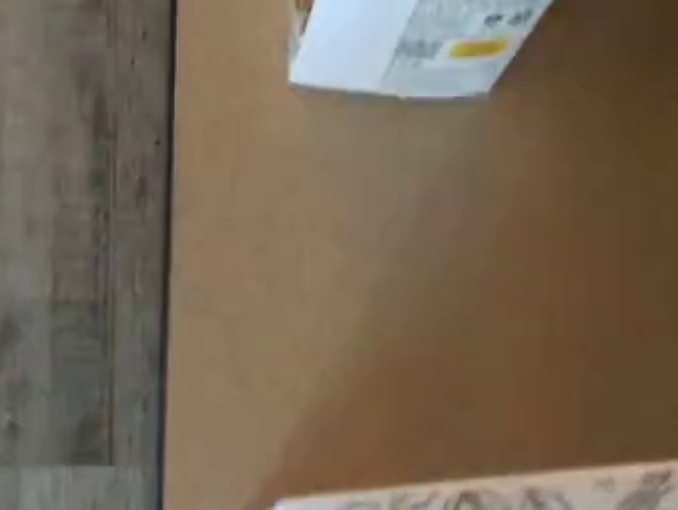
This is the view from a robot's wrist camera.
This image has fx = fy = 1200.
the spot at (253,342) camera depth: 0.32 meters
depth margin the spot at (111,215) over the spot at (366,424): 0.08 meters
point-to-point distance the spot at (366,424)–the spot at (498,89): 0.10 meters
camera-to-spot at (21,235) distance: 0.40 meters
